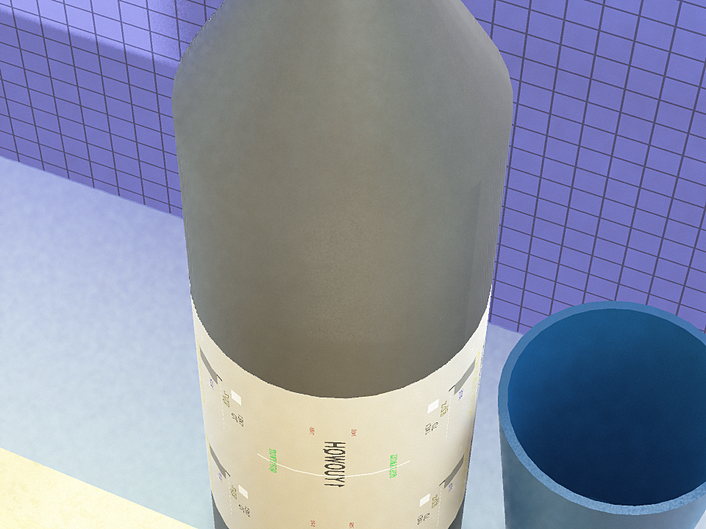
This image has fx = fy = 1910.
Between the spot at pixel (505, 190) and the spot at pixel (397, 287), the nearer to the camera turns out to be the spot at pixel (397, 287).
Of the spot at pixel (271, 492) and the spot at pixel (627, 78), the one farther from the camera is the spot at pixel (627, 78).
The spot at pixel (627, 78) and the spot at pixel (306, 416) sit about 310 mm from each other.
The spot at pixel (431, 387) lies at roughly 540 mm from the camera.
